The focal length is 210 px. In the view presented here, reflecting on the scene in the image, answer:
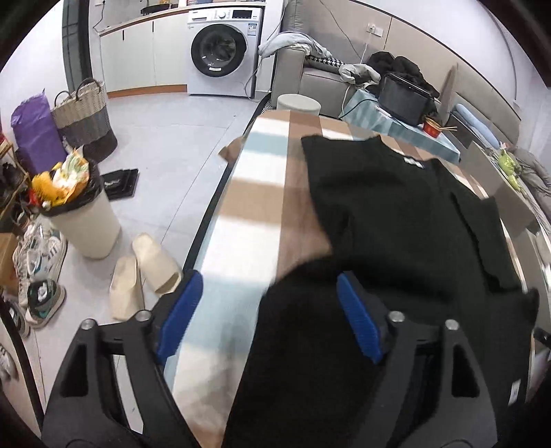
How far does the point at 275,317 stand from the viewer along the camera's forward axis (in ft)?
0.500

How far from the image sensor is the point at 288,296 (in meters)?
0.165

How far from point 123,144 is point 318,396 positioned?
5.662 feet

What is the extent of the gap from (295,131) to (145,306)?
72.1cm

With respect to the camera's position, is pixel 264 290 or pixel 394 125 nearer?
pixel 264 290

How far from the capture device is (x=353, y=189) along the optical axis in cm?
26.6

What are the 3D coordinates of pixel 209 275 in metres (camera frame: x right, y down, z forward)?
(-0.055, 0.054, 0.182)

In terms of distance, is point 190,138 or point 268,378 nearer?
point 268,378

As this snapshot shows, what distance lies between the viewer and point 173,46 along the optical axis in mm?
1524

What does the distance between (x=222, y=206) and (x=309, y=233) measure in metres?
0.103

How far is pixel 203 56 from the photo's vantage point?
1529 millimetres

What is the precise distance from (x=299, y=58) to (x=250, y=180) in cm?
157.3

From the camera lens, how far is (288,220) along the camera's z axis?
0.780ft

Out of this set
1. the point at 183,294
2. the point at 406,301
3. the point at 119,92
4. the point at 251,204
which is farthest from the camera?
the point at 119,92

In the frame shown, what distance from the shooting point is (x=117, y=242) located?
29.36 inches

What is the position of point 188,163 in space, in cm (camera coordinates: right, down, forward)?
(-47.8, -31.1, 114.8)

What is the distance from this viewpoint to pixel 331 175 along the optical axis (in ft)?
0.899

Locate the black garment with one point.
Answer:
[396,214]
